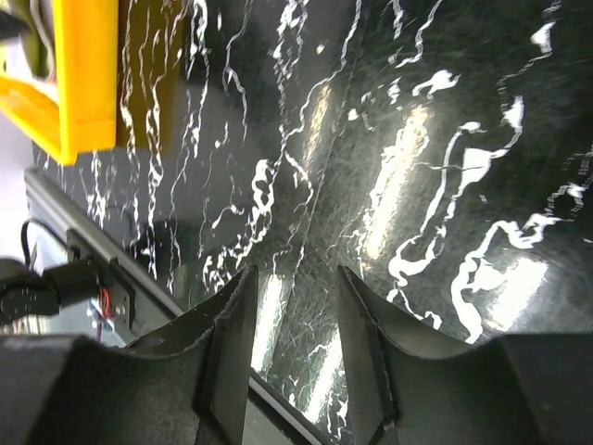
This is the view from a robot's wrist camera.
[request] What's the distance to the surface at (271,22) from the camera position?
[reply] About 0.252 meters.
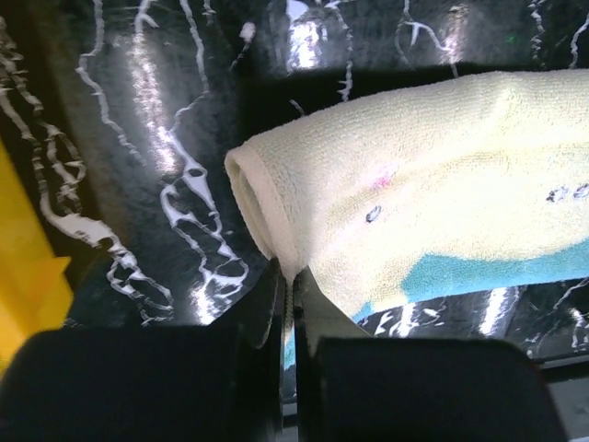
[request] What's the distance to the surface at (172,154) from the camera position?
[reply] About 0.164 meters.
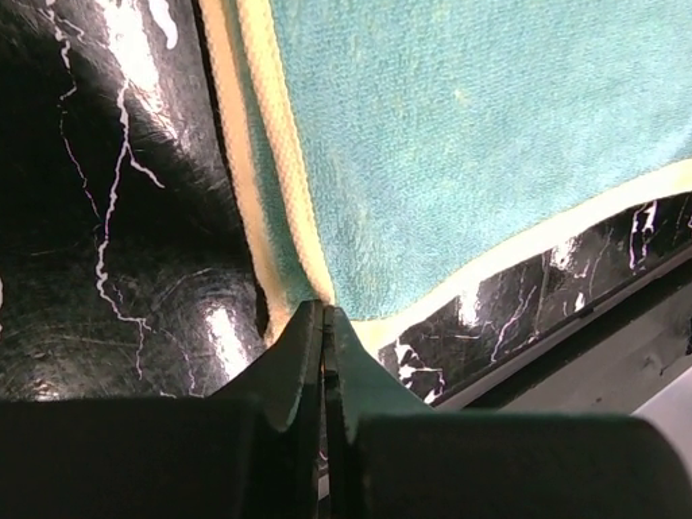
[request] What's the distance to the surface at (360,361) from the camera position?
[reply] About 0.098 meters.
